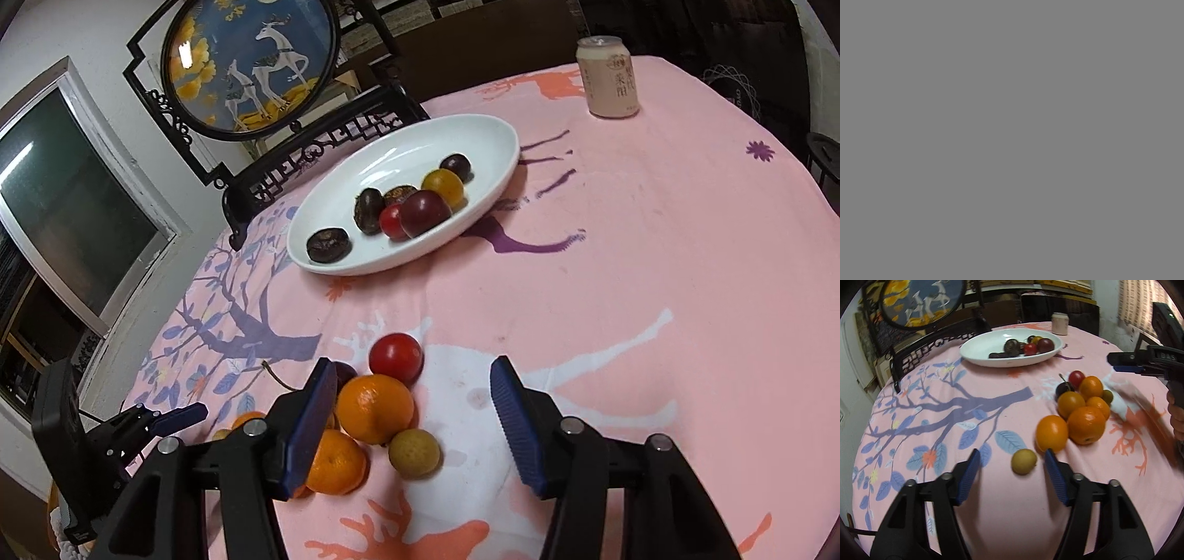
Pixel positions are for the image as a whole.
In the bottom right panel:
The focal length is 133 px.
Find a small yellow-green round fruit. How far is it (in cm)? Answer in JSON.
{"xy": [1024, 461], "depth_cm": 11.6}
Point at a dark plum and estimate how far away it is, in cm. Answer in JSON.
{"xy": [1045, 345], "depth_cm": 24.2}
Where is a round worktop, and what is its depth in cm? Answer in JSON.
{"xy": [930, 413], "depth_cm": 19.2}
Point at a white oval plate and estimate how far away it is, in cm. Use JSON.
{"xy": [978, 353], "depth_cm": 31.1}
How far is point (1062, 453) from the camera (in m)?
0.13
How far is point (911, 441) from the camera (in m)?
0.16
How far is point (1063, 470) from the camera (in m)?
0.08
